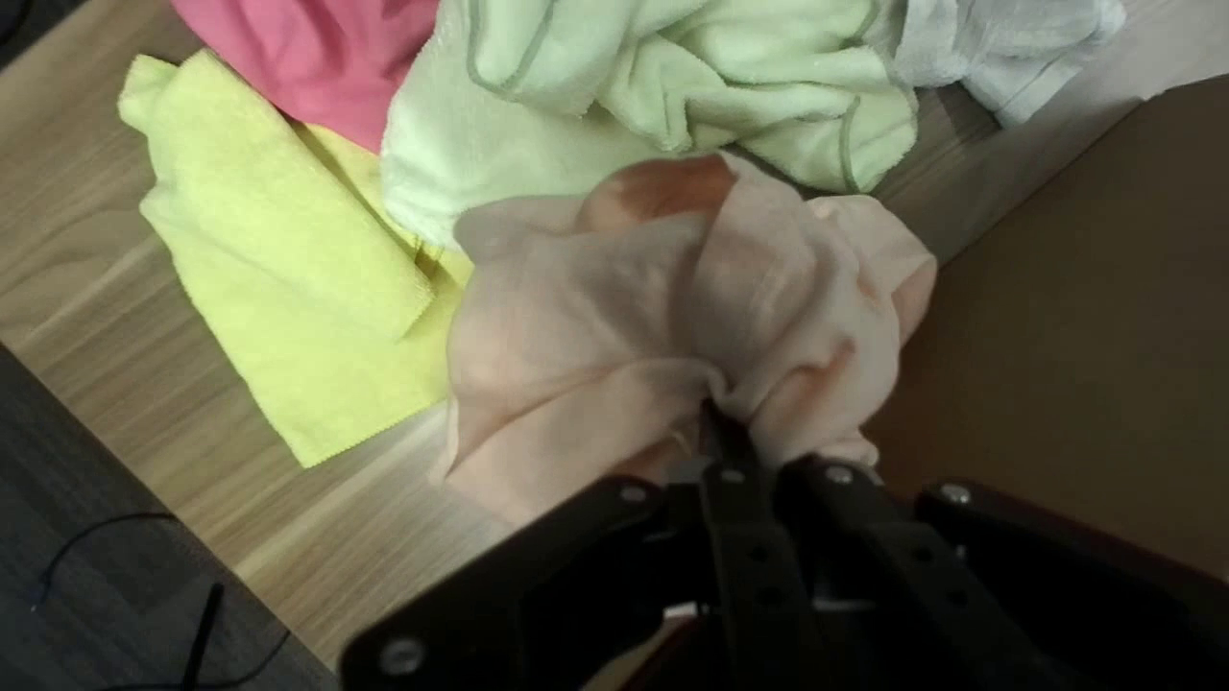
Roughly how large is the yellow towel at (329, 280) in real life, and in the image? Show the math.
True span ~ 20.3 cm
Opposite edges: (189, 60), (413, 412)
Span in the image = sqrt((413 - 189)**2 + (412 - 60)**2) = 417 px
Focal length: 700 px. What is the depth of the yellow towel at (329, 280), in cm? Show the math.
Distance = focal length * true span / span in the image = 700 * 20.3 / 417 = 34.1 cm
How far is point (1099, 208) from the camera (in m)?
0.353
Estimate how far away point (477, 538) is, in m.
0.422
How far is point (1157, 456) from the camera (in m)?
0.207
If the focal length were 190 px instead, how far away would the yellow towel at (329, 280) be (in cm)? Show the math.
Distance = focal length * true span / span in the image = 190 * 20.3 / 417 = 9.2 cm
